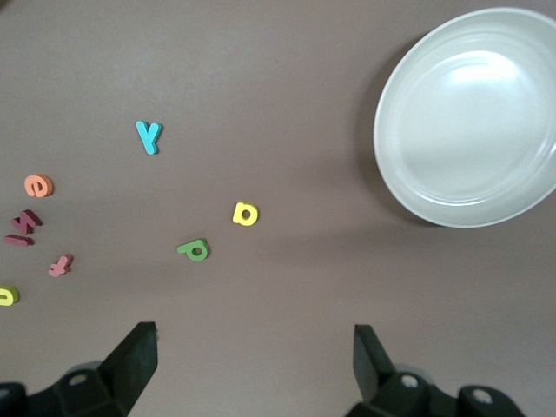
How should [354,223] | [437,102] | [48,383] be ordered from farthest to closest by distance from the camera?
1. [48,383]
2. [354,223]
3. [437,102]

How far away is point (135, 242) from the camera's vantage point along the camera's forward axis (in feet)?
1.278

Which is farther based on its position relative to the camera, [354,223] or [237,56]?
[354,223]

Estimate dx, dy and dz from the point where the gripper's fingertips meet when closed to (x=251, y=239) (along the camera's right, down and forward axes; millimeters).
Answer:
(-22, -26, 218)

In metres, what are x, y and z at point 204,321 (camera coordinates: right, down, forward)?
(-0.094, 0.139, 0.416)

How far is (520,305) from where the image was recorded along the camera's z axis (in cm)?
38.7

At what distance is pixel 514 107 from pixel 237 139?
10.76 inches

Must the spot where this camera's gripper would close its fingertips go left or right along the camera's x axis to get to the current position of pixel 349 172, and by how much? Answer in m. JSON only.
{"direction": "right", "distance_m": 0.084}

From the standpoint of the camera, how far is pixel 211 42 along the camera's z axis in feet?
1.063

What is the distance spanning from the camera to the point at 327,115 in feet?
1.108

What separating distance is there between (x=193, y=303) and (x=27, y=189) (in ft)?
0.738

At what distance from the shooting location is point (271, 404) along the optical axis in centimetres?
44.8

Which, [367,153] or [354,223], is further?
[354,223]

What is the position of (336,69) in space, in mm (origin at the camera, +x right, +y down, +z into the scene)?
(55, -136, 325)

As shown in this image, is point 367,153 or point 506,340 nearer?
point 367,153

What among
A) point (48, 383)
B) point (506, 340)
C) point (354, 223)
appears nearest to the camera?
point (354, 223)

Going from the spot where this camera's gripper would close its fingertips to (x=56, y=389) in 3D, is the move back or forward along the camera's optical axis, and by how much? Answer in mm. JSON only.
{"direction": "back", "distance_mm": 62}

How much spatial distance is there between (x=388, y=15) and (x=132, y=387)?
13.63 inches

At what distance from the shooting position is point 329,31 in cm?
31.6

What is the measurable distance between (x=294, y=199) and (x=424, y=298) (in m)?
0.193

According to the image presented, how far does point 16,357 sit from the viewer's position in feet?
1.460

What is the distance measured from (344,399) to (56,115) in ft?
1.582

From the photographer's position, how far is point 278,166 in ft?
1.166

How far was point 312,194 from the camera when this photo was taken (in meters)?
0.362

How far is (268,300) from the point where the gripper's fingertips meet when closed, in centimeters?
24.4

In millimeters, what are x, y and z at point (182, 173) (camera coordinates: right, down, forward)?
(-106, -39, 363)

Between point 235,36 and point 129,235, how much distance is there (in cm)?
24.6
